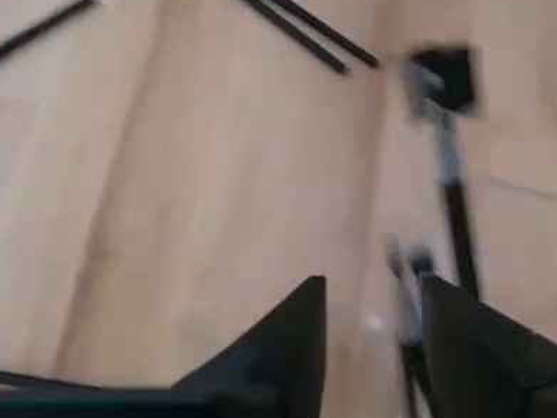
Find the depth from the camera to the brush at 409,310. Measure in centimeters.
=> about 23.1 cm
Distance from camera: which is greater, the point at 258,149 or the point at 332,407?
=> the point at 258,149
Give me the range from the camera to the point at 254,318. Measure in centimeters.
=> about 23.1 cm
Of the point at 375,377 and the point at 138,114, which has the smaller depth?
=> the point at 375,377
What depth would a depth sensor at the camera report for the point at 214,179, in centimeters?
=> about 25.1 cm
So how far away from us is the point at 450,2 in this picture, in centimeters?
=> about 28.3 cm
